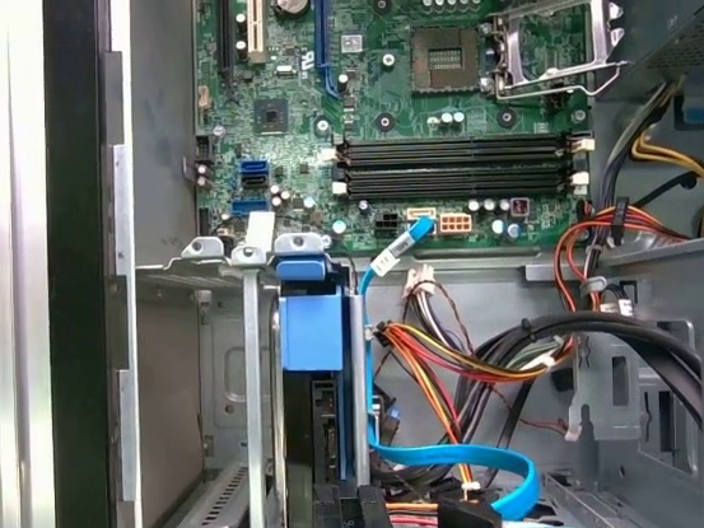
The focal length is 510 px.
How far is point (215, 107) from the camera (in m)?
0.325
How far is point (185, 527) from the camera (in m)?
0.223
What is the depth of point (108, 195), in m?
0.172
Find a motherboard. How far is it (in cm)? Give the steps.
Location: (354, 120)
Endpoints: (197, 127), (587, 127)
Size in pixels = 587 − 197 = 390 px
Physical size ≈ 24.7 cm
Distance from the camera = focal length × physical size / size in pixels = 510 × 24.7 / 390 = 32.3 cm
